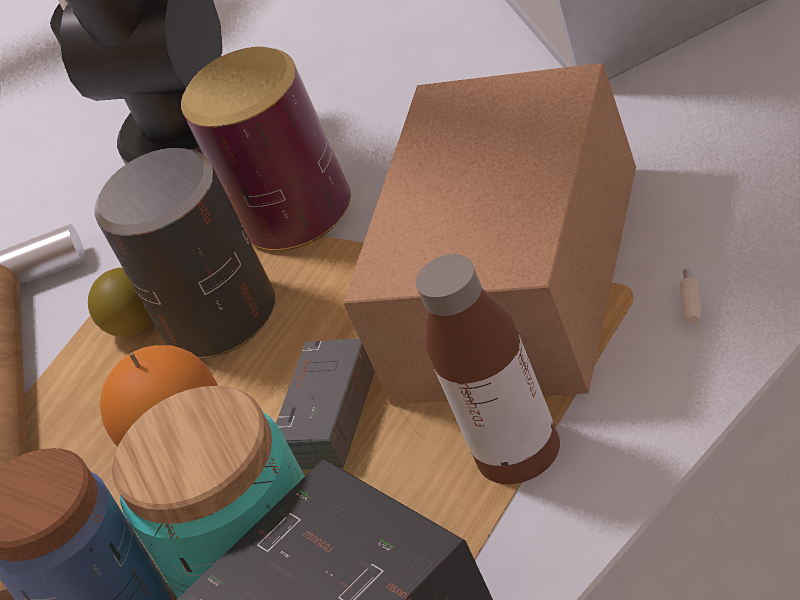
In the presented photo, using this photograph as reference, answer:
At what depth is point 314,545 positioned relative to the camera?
947 mm

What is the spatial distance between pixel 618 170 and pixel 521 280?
6.21 inches

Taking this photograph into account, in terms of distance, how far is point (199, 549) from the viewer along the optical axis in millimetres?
974

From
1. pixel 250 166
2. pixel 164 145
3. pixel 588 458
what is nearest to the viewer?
pixel 588 458

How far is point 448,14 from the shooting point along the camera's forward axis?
1.369 metres

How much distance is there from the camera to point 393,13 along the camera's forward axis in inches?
54.84

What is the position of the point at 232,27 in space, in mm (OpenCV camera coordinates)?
(-124, -201, 1449)

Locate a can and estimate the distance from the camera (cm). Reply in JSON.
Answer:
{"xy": [185, 251], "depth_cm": 112.3}

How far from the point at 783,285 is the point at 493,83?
0.688ft

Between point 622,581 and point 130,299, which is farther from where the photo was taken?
point 130,299

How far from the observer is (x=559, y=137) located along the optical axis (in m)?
1.091

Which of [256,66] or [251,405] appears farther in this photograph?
[256,66]

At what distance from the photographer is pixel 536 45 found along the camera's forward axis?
1.308m

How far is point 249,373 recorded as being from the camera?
1.159 m

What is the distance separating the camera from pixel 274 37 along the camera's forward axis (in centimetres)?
142.0

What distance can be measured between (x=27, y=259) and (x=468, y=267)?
42.1 cm

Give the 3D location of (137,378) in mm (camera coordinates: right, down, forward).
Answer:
(-146, 44, 1090)

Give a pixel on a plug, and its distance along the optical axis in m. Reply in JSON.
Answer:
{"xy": [690, 297], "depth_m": 1.072}

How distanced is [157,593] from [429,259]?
0.227 metres
